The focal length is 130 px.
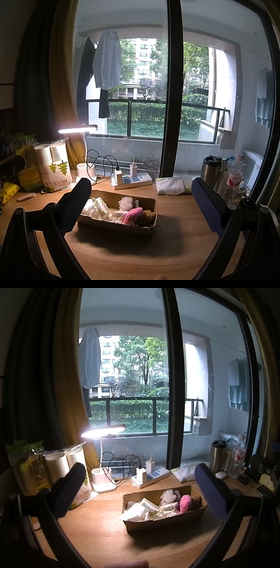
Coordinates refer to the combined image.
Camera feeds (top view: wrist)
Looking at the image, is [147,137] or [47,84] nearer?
[47,84]

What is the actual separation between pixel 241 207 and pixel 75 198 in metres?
0.61

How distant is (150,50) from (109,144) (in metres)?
0.59

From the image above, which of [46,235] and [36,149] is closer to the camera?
[46,235]

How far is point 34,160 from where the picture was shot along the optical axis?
43.6 centimetres

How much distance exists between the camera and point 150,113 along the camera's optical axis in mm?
714

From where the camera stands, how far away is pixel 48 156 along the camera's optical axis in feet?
1.46

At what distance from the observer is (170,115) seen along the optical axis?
2.080 feet

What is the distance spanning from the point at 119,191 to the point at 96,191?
13.7 cm

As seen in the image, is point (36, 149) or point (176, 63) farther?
point (176, 63)

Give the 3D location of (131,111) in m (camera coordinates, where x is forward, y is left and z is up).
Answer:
(0.722, 0.047, 0.156)

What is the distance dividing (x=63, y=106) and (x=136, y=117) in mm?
392

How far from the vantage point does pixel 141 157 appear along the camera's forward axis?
0.79 m

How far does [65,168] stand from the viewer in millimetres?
501

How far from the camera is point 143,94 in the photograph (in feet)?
2.25

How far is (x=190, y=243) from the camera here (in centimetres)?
29.3

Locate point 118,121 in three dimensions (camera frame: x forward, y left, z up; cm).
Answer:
(74.5, 12.2, 10.4)

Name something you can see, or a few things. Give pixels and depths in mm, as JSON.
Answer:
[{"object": "paper-cup sleeve", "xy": [57, 170], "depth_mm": 470}]
